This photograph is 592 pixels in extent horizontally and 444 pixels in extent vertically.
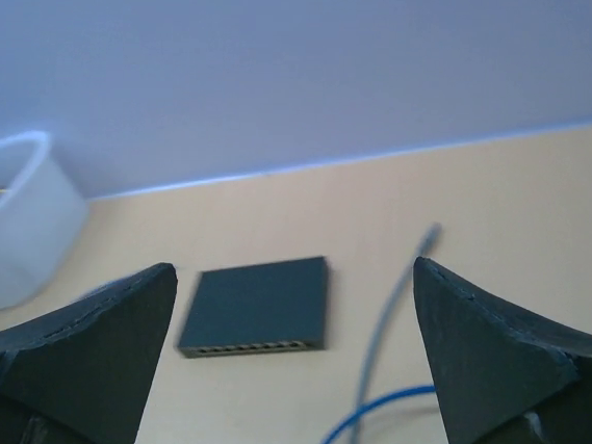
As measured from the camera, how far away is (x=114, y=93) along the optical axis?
0.59 metres

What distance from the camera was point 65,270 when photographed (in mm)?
628

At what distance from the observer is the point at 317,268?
431 mm

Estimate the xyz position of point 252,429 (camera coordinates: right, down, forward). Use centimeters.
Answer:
(-3.8, 18.2, 36.1)

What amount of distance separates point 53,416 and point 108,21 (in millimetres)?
549

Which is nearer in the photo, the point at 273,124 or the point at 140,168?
the point at 273,124

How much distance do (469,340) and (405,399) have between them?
26.9 centimetres

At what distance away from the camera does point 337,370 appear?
0.37 m

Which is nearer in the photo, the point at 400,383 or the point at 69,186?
the point at 400,383

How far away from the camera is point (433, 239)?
43.9cm

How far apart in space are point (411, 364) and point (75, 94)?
58.0 cm

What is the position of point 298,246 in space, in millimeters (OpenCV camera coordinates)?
(3, 30, 500)

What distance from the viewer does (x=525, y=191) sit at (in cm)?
44.4

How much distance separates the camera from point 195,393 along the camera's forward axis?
406 millimetres

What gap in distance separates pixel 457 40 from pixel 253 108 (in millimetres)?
269

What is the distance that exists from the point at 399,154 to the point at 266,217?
20.1 cm

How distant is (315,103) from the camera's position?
539 millimetres

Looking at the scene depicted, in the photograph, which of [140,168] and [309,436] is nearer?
[309,436]

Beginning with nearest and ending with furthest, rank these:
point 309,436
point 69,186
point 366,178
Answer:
point 309,436 → point 366,178 → point 69,186

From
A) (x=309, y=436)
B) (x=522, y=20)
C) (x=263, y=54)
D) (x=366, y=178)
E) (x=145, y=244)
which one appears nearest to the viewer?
(x=309, y=436)

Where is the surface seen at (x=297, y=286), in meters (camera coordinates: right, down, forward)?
(0.001, 0.066, 0.423)

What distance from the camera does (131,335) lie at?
11.4 centimetres

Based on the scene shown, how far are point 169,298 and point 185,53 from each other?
458mm
